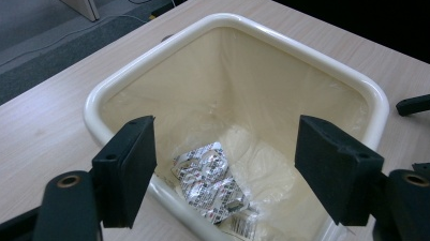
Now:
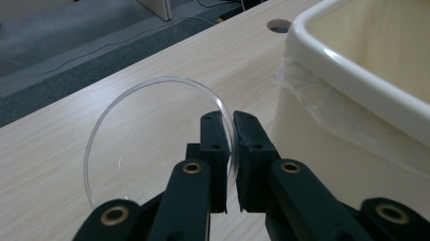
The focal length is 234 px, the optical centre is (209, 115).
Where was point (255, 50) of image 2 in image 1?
hidden
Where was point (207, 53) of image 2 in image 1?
[93, 82]
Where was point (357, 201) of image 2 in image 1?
out of view
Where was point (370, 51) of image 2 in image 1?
[233, 83]
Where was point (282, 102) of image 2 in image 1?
hidden
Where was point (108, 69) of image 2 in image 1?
[28, 81]
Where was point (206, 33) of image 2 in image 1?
[95, 57]
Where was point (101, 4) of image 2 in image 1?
[12, 5]
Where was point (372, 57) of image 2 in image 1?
[236, 88]
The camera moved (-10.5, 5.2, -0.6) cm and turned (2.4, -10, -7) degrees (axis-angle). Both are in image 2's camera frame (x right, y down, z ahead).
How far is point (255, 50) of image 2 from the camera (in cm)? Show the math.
Same point in image 1: hidden, so can't triangulate
Depth by eye ≈ 39.2 cm
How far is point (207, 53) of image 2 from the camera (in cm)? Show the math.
Same point in image 1: (93, 82)
Lens distortion: small
With the camera's turn undone = (93, 82) rotated by (-2.4, 10, 7) degrees = (145, 83)
Disparity in x = 145 - 207 = -62 px
Pixels from centre = 145 - 209 = -64 px
Depth = (focal length · move right - pixels from centre · move ahead) / disparity = (234 · (-10.5) - (-64) · (-0.6)) / (-62) = (-2457 - 38.4) / (-62) = -2495.4 / (-62) = 40.2 cm
